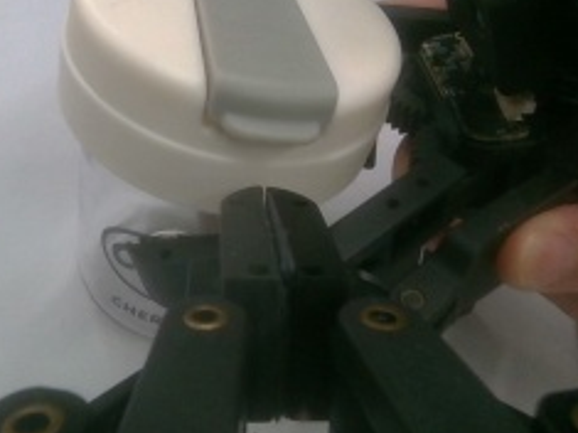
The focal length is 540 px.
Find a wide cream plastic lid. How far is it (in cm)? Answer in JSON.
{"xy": [232, 67], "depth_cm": 10.3}
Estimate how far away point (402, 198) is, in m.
0.12
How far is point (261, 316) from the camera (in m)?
0.08
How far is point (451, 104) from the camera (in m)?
0.13
